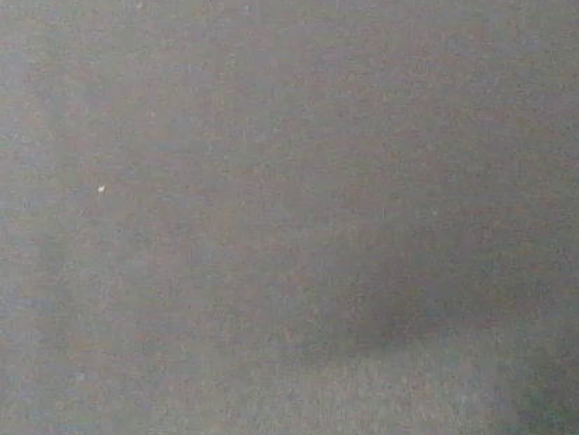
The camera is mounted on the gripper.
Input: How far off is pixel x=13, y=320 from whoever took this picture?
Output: Measured from the camera, pixel x=13, y=320 is 19.4 centimetres away.
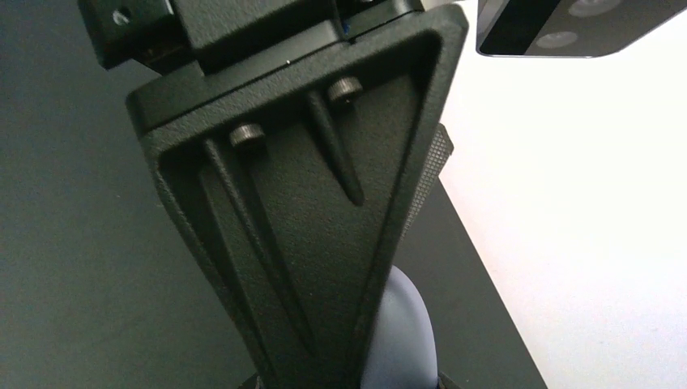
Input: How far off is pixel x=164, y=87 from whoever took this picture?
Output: Measured from the camera, pixel x=164, y=87 is 7.5 centimetres away.
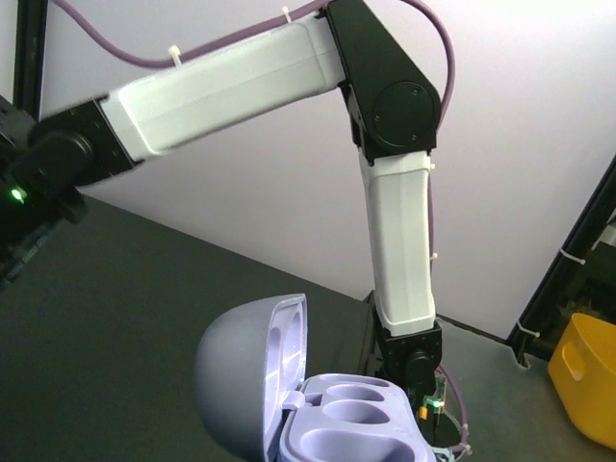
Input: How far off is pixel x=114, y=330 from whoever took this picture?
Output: Measured from the camera, pixel x=114, y=330 is 51.6 centimetres away.
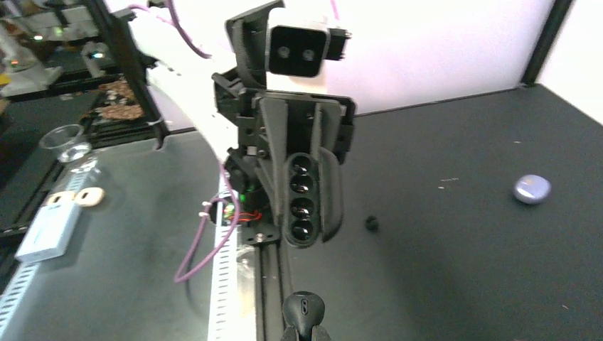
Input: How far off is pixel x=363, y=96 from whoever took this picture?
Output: Measured from the camera, pixel x=363, y=96 is 81.8 centimetres away.
